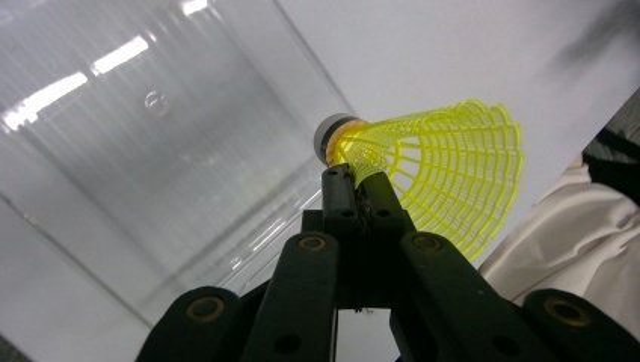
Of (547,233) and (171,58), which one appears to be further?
(547,233)

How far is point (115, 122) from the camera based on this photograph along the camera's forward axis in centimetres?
21.2

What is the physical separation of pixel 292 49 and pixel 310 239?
0.695ft

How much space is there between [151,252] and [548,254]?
1.312ft

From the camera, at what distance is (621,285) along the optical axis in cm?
35.9

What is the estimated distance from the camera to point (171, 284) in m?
0.231

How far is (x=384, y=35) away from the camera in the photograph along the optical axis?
28.2 centimetres

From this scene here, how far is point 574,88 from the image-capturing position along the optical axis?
373mm

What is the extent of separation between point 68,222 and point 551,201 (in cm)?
48.9

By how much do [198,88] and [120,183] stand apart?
0.083m

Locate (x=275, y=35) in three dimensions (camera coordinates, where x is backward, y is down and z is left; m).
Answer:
(-0.248, -0.111, 0.034)

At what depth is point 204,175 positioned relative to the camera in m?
0.235

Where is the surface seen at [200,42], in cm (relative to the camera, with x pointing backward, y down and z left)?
(-22.8, -9.7, 8.4)

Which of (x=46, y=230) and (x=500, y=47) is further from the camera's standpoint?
(x=500, y=47)

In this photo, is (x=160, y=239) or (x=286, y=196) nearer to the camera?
(x=160, y=239)

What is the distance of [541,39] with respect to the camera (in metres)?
0.351

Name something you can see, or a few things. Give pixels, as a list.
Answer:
- shuttlecock (438, 177)

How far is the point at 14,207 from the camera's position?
0.196 metres
